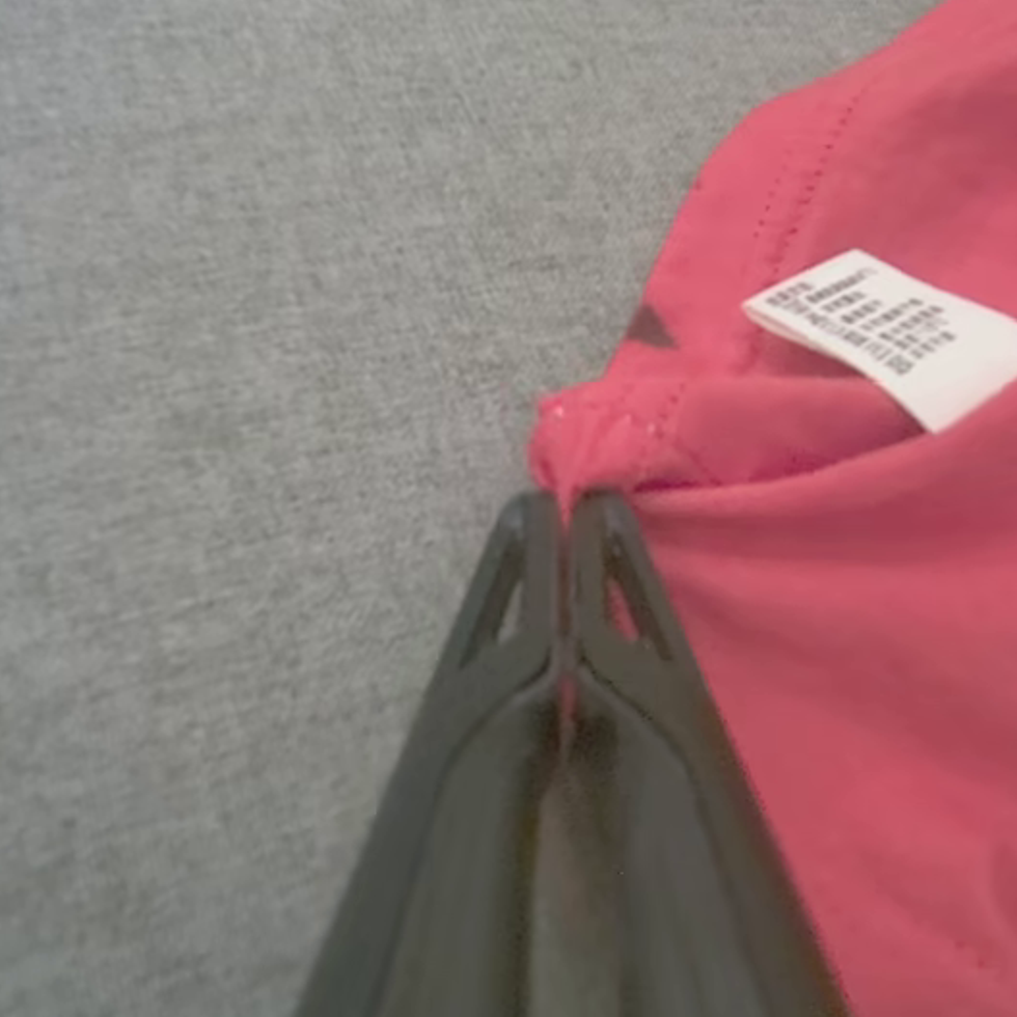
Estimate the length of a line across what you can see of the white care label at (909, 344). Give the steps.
True span: about 3.1 cm
Opposite edges: (783, 281), (1001, 390)
Span in pixels = sqrt((1001 - 783)^2 + (390 - 281)^2) = 244 px
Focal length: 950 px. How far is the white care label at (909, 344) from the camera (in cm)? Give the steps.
Distance from the camera = focal length * true span / span in pixels = 950 * 3.1 / 244 = 12.1 cm
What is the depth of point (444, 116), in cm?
13.8
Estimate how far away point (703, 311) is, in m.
0.129
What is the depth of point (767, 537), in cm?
11.1
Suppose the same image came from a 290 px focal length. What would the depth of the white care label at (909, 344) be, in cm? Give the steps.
Distance from the camera = focal length * true span / span in pixels = 290 * 3.1 / 244 = 3.7 cm
